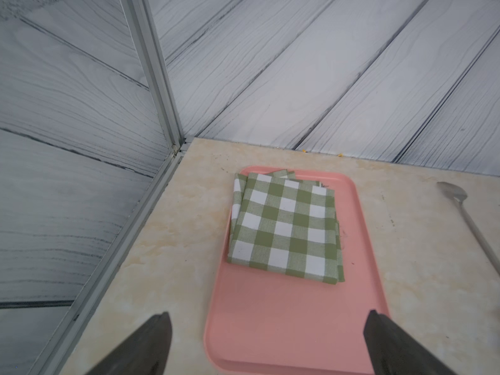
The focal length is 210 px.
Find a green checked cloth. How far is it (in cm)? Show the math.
Position in the image: (285, 226)
Edges: (231, 219), (338, 230)
Size in pixels = √((338 − 231)² + (230 − 219)²) = 108 px
Real size ≈ 15.7 cm
Depth = focal length × real size ÷ size in pixels = 210 × 15.7 ÷ 108 = 30.5 cm
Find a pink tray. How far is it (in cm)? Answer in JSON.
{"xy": [285, 325], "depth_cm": 25.0}
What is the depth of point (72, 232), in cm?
31.2
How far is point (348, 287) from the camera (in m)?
0.280
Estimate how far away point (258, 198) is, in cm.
33.6
